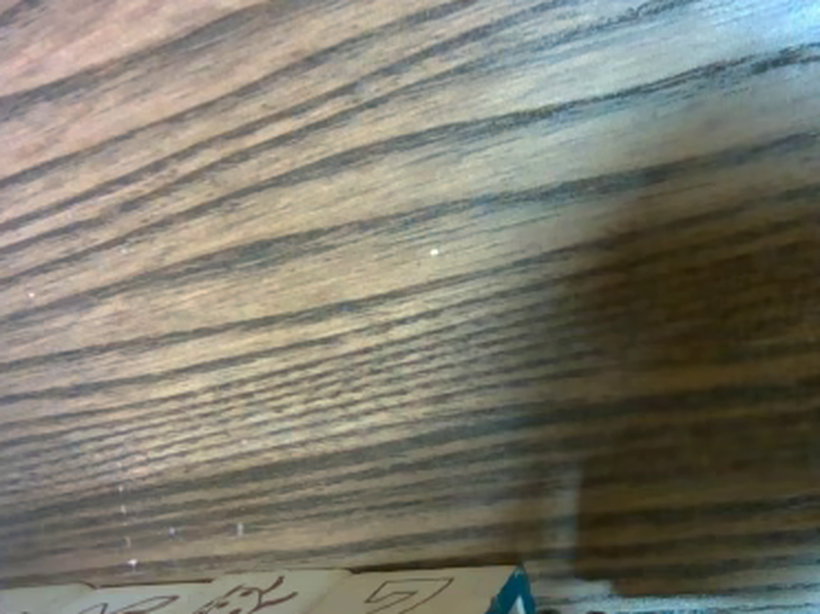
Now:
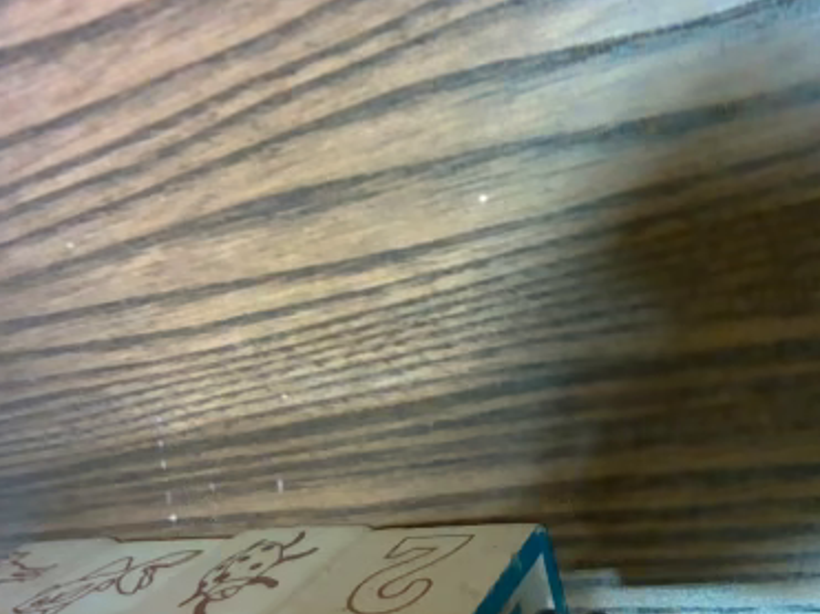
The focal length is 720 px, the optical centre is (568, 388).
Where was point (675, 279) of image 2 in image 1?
[616, 328]
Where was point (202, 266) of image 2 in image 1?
[163, 315]
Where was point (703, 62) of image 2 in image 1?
[637, 128]
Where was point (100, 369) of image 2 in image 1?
[61, 416]
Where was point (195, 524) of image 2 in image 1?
[156, 568]
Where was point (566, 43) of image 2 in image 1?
[510, 108]
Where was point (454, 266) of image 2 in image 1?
[407, 316]
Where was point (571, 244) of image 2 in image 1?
[519, 295]
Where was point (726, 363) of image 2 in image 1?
[666, 407]
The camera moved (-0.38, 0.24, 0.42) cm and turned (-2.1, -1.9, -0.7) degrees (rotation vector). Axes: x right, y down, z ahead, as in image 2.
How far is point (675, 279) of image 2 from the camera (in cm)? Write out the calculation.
Match in image 1: (616, 328)
Lens distortion: small
With the camera's turn undone = (616, 328) rotated by (2.1, 1.9, 0.7) degrees = (641, 302)
Parallax in x = 641 - 675 = -34 px
Pixels from centre = 641 - 568 = 73 px
Depth = (focal length * move right - pixels from centre * move ahead) / parallax = (720 * (-0.38) - 73 * 0.42) / (-34) = (-273.6 - 30.66) / (-34) = -304.26 / (-34) = 8.9 cm
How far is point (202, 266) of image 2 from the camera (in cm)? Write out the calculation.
Match in image 1: (163, 315)
Lens distortion: small
With the camera's turn undone = (163, 315) rotated by (2.1, 1.9, 0.7) degrees = (193, 285)
Parallax in y = 285 - 266 = 19 px
Pixels from centre = 285 - 388 = -103 px
Depth = (focal length * move down - pixels from centre * move ahead) / parallax = (720 * 0.24 - (-103) * 0.42) / 19 = (172.8 - (-43.26)) / 19 = 216.06 / 19 = 11.4 cm
